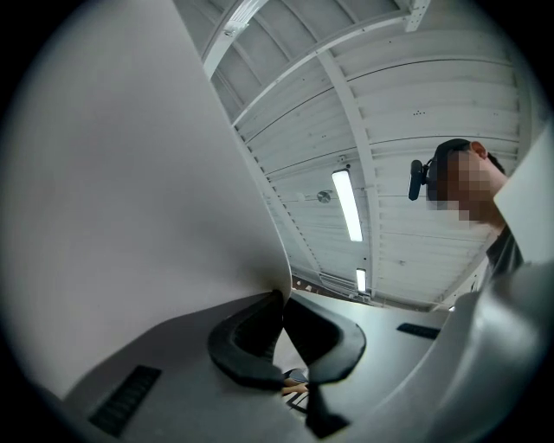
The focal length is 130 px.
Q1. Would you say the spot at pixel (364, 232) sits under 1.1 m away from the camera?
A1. No.

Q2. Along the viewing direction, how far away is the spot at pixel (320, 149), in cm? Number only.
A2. 138.3

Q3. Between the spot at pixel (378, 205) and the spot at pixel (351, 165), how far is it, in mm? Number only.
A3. 589

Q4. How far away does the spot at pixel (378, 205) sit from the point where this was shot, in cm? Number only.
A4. 135.8

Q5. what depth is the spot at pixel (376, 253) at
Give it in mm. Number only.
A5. 1822

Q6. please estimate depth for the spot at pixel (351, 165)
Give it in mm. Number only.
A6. 1300

